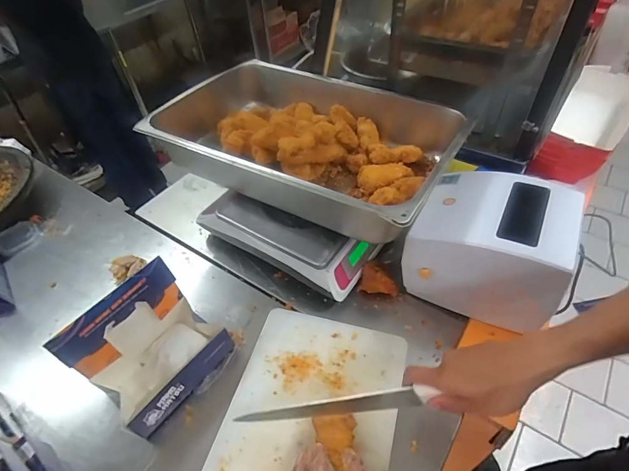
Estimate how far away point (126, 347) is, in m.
0.479
